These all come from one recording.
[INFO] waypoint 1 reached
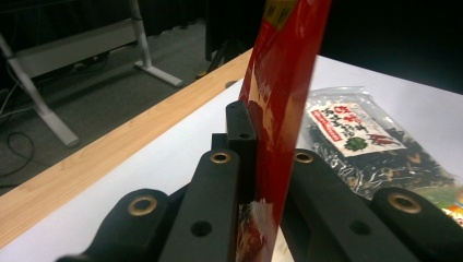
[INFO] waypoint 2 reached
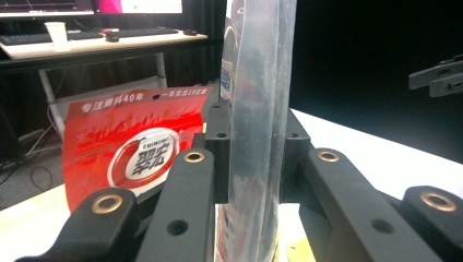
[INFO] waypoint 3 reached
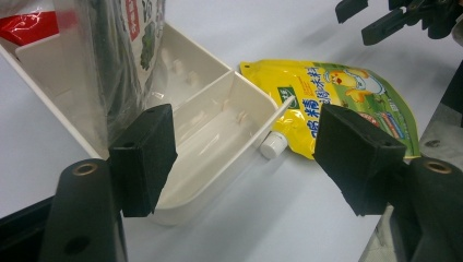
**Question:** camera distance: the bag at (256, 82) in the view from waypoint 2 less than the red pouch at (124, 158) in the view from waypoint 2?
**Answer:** Yes.

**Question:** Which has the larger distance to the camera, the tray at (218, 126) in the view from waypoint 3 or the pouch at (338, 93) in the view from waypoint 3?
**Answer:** The pouch.

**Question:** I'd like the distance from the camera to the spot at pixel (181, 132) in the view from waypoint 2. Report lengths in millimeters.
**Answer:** About 263mm.

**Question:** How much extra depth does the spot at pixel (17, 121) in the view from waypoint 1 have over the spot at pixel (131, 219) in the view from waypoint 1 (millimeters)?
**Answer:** About 1354mm.

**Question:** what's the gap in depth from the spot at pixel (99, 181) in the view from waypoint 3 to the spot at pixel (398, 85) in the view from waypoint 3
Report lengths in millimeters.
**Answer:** About 277mm.

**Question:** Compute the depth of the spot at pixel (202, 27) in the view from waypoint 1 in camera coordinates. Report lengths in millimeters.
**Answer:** About 2712mm.

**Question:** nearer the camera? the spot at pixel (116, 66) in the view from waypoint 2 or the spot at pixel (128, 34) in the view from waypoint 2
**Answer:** The spot at pixel (128, 34) in the view from waypoint 2.

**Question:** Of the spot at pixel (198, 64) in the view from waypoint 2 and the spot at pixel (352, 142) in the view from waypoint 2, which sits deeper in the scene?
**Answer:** The spot at pixel (198, 64) in the view from waypoint 2.

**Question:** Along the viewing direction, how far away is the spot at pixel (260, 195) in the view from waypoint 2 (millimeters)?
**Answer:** About 83mm.

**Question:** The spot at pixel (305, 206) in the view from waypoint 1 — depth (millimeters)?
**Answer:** About 62mm.

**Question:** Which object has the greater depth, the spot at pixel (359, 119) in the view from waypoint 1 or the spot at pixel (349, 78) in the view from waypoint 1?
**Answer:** The spot at pixel (349, 78) in the view from waypoint 1.

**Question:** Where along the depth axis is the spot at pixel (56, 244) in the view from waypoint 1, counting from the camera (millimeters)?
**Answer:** About 253mm.

